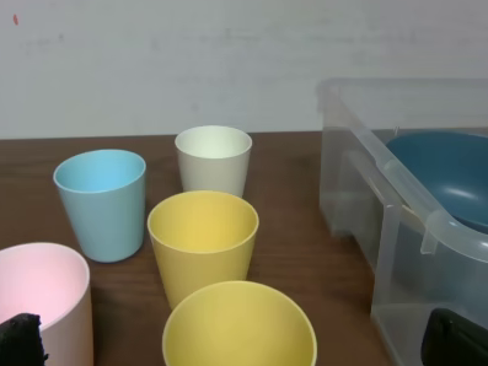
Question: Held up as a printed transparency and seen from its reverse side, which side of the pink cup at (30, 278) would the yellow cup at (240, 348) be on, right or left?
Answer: left

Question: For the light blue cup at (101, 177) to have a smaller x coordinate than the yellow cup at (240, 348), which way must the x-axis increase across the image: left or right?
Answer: right

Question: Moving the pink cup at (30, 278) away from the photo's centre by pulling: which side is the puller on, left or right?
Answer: left

